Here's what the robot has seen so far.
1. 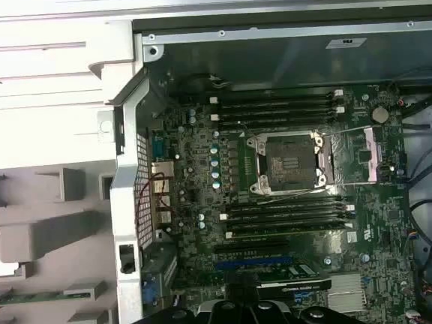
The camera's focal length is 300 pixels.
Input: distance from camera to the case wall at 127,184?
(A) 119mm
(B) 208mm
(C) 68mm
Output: B
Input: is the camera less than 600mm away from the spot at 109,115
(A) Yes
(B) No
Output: A
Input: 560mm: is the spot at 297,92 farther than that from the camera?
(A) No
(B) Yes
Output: A
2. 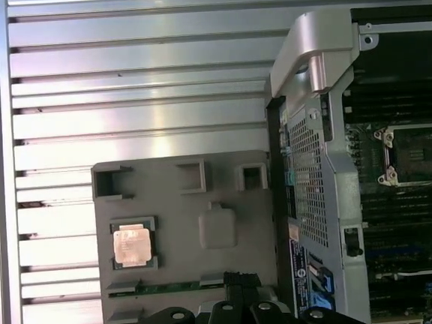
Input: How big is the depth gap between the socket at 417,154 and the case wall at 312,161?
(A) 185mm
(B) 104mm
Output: B
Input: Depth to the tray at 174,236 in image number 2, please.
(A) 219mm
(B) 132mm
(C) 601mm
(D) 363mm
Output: D
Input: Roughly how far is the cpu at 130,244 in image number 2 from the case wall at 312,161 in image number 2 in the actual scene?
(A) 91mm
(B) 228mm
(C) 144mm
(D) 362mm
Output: B
